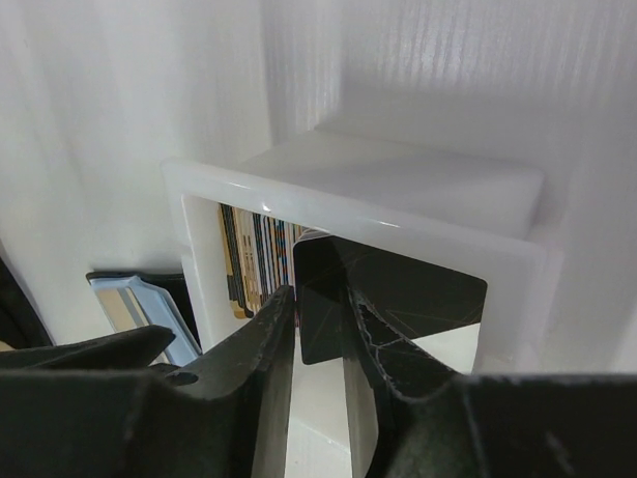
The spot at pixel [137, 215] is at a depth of 32 centimetres.
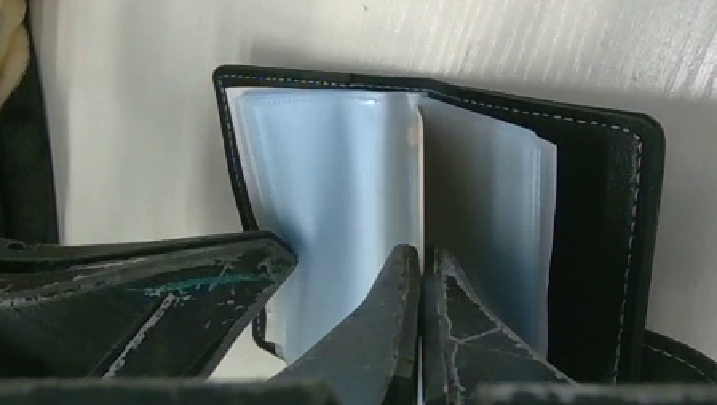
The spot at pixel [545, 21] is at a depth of 15 centimetres.
